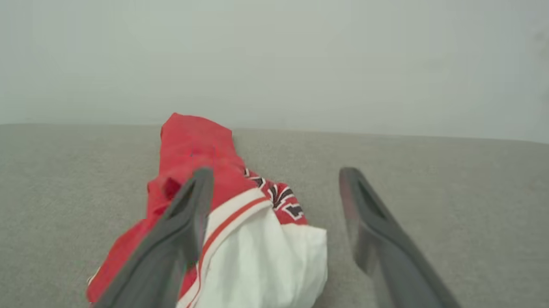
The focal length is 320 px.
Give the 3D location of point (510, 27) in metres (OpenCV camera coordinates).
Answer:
(0.377, -0.203, 0.500)

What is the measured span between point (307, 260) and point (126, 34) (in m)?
0.610

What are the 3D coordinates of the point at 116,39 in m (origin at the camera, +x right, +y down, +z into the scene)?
(-0.313, -0.228, 0.630)

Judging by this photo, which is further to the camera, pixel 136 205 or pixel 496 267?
pixel 136 205

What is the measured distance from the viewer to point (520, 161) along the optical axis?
1.253 feet

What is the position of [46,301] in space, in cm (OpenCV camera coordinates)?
(-16.7, 10.8, 22.6)

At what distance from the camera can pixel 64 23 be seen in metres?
0.634

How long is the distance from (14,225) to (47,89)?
54.2cm

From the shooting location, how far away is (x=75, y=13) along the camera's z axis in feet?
2.031

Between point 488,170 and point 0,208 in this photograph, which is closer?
point 0,208

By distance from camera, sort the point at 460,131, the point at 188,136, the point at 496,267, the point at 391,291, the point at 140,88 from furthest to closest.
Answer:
the point at 140,88, the point at 460,131, the point at 188,136, the point at 496,267, the point at 391,291

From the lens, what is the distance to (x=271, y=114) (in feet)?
2.117

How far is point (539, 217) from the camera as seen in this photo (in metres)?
0.288

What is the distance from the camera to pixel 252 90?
0.628m

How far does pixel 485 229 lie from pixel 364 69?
14.56 inches

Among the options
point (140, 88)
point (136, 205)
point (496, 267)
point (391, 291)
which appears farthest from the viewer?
point (140, 88)

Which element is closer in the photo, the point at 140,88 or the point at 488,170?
the point at 488,170

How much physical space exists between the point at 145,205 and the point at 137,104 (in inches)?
17.48

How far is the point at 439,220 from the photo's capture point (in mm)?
285

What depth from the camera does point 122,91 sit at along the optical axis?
2.234ft

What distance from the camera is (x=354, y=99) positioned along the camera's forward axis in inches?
23.60

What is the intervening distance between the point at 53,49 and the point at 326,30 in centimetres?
56.9

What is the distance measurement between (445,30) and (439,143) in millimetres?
218
